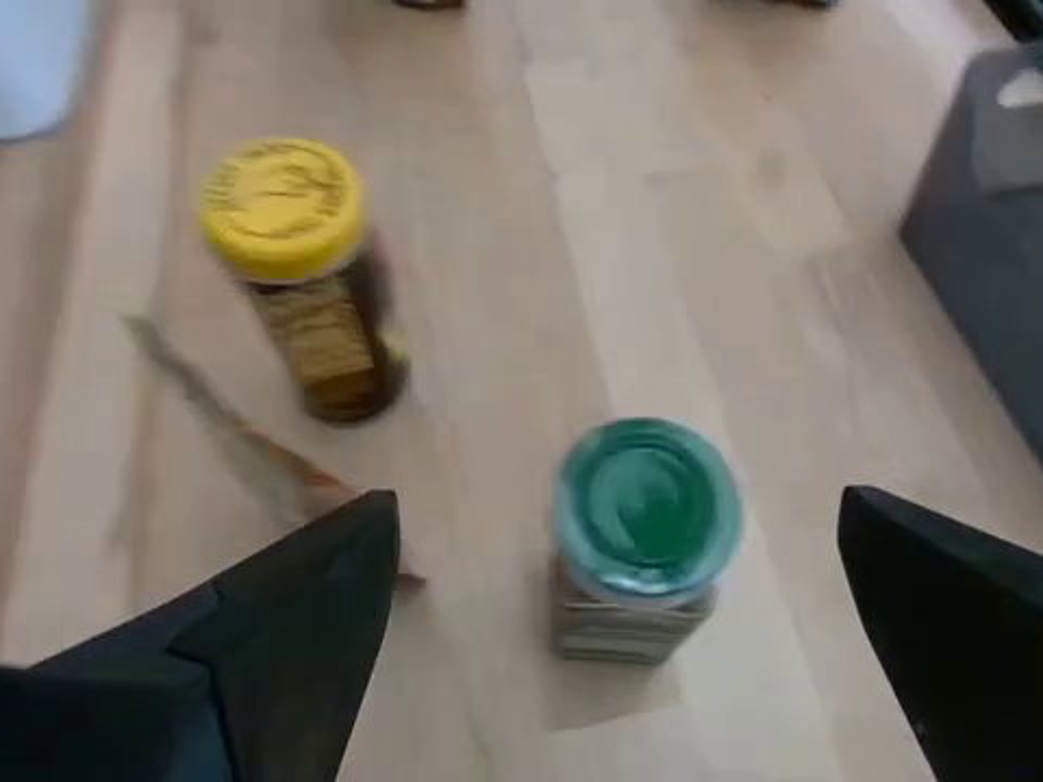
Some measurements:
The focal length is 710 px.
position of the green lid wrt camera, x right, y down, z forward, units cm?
2.3, 2.2, 16.6
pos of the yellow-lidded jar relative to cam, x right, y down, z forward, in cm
-7.5, -4.6, 20.2
